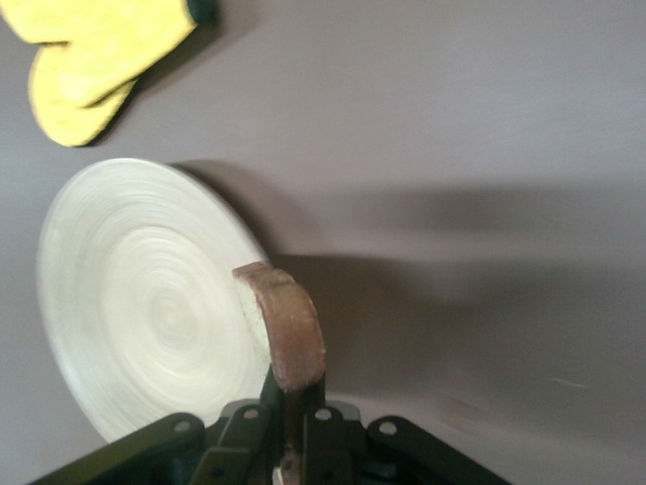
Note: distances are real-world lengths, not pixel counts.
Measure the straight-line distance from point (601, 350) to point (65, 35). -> ~18.4 in
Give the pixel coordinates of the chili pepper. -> not in the image
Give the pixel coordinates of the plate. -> (142, 304)
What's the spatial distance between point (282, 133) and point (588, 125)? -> ~7.7 in
